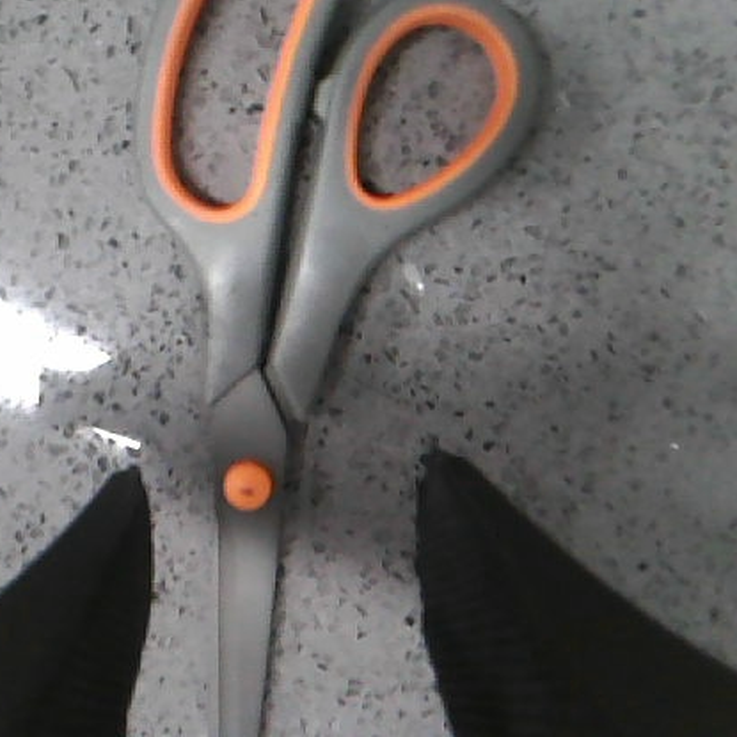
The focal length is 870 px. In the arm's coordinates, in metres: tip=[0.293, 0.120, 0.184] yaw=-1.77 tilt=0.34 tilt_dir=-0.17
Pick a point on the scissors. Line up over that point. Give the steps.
Scissors: at (260, 240)
Going straight down, the gripper lands at: (296, 437)
Error right in the image ≈ -0.006 m
Error up in the image ≈ 0.041 m
Image right, in the arm's axes = (cos(yaw), sin(yaw)) = (cos(-1.77), sin(-1.77)) = (-0.198, -0.980)
Image up, in the arm's axes = (-sin(yaw), cos(yaw)) = (0.980, -0.198)
Move = error right × image right + error up × image up = -0.006 × (-0.198, -0.980) + 0.041 × (0.980, -0.198) = (0.041, -0.002) m
Target = tip + move = (0.293, 0.120) + (0.041, -0.002) = (0.334, 0.118) m
Distance to move = √(0.041² + (-0.002)²) = 0.041 m
Lined up before moving (within 0.02 m)? 0.041 ≥ 0.02, so no
